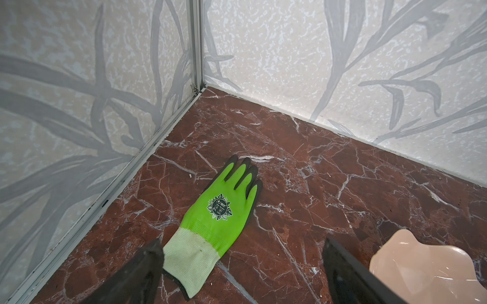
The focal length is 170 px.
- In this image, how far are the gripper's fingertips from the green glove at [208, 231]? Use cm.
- 21.7 cm
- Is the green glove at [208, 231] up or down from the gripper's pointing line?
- down
